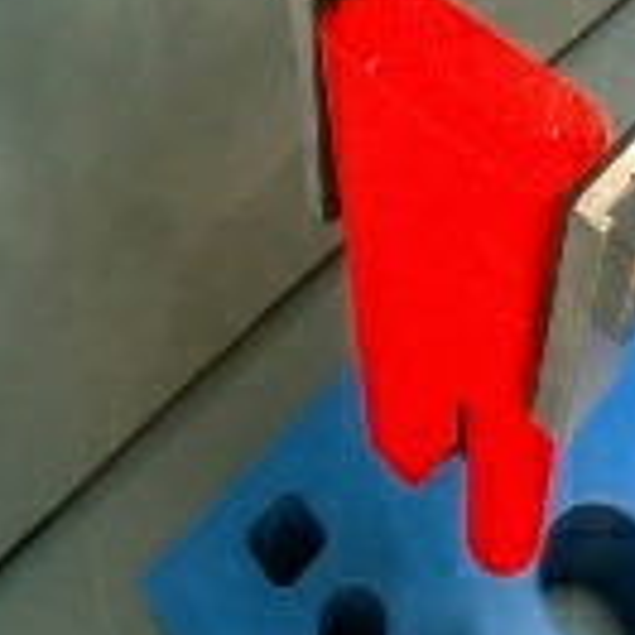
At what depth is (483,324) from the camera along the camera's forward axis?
132 mm

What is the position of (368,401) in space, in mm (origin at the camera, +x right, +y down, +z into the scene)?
(13, 15, 183)

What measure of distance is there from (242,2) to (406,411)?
0.229 metres

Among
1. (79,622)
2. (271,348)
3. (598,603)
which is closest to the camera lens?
(598,603)

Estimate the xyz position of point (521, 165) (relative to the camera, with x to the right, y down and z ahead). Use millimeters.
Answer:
(31, -17, 112)

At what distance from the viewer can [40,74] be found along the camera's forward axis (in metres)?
0.320

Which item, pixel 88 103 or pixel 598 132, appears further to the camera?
pixel 88 103

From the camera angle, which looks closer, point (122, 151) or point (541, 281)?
point (541, 281)

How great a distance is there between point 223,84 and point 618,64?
0.252 m

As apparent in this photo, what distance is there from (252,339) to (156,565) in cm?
12.6

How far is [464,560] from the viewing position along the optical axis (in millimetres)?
243

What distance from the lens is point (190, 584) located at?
9.84 inches

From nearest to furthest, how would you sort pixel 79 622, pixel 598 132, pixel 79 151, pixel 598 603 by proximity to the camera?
pixel 598 132 < pixel 598 603 < pixel 79 622 < pixel 79 151

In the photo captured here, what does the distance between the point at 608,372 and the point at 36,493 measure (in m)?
0.261

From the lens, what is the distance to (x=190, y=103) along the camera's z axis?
348 mm

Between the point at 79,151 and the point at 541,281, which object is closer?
the point at 541,281

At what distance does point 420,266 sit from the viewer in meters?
0.139

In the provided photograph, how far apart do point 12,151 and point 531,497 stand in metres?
0.241

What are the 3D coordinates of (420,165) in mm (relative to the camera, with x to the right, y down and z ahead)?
(17, -18, 125)

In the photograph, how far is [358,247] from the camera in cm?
15.3

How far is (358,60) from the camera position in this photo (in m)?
0.128

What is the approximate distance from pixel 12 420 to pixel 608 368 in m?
0.260

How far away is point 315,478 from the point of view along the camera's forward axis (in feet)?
0.869
